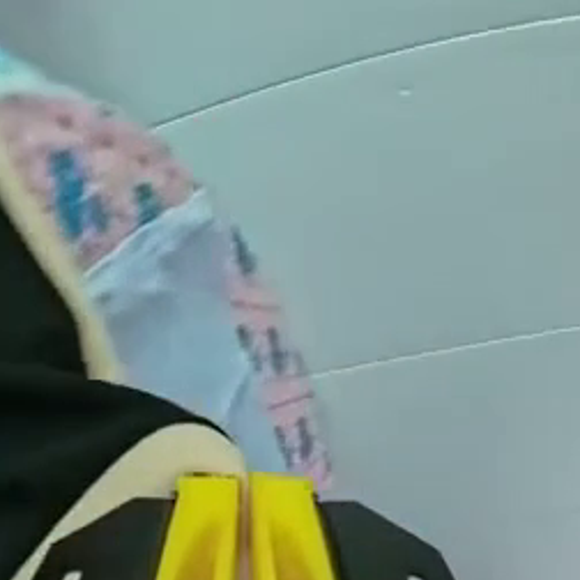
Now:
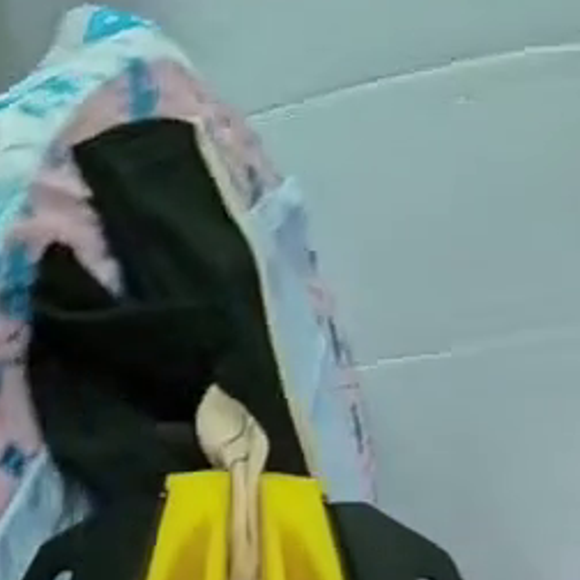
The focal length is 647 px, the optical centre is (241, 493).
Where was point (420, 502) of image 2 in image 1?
[388, 512]
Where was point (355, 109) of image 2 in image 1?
[289, 106]
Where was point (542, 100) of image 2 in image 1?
[494, 87]
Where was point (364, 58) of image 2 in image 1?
[295, 51]
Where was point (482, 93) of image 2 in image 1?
[426, 82]
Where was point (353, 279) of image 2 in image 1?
[300, 286]
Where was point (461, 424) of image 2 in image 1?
[426, 433]
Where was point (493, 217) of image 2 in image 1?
[447, 217]
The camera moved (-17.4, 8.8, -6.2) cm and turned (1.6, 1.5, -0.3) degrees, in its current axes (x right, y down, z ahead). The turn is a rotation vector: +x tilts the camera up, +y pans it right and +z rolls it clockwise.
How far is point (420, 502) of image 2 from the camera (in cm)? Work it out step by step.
Match in image 1: (388, 512)
Lens distortion: small
With the camera's turn undone = (388, 512) rotated by (-1.6, -1.5, 0.3) degrees = (370, 531)
Shift in x = 370 - 420 = -50 px
Pixels from centre = 370 - 241 = 129 px
Depth = (focal length * move right - pixels from centre * move ahead) / shift = (647 * (-17.4) - 129 * (-6.2)) / (-50) = (-11257.8 - (-799.8)) / (-50) = -10458 / (-50) = 209.2 cm
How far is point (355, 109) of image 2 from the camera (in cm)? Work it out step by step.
Match in image 1: (289, 106)
Lens distortion: too large to triangulate
Estimated depth ~ 121.7 cm
